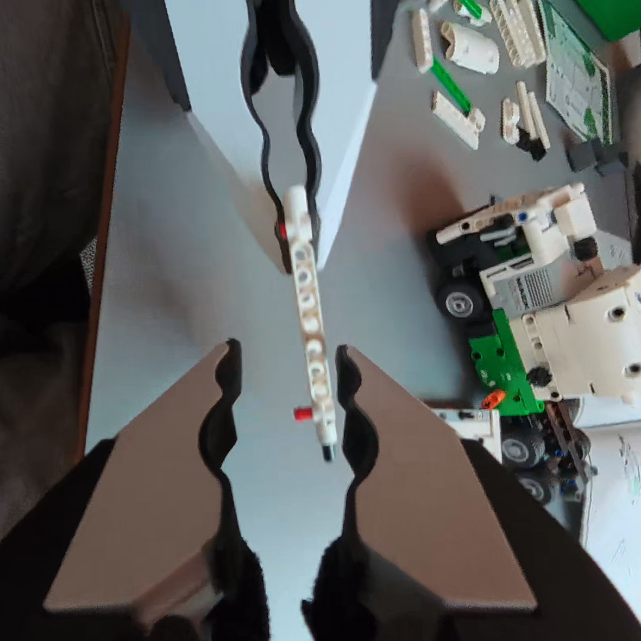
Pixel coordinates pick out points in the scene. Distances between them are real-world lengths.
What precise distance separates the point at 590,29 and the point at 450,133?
12.72 inches

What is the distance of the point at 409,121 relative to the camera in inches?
12.84

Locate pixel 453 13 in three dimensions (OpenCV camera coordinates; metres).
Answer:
(0.098, -0.225, 0.386)

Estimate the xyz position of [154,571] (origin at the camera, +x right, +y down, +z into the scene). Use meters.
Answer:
(-0.026, 0.039, 0.060)

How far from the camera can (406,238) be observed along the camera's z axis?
30.0 cm

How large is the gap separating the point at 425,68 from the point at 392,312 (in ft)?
0.585

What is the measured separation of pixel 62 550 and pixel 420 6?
40.1 cm

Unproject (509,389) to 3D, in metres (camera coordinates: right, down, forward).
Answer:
(0.120, 0.048, 0.286)

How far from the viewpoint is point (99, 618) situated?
0.053m

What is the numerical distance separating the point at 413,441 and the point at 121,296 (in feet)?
0.471

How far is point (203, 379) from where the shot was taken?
0.363 ft

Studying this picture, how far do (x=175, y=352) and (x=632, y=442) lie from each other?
406 mm

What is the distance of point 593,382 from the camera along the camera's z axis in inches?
9.82

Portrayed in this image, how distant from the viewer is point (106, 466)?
0.263 ft

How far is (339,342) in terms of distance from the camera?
248mm

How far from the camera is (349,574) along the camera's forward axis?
6.8cm

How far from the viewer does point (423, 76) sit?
347 mm
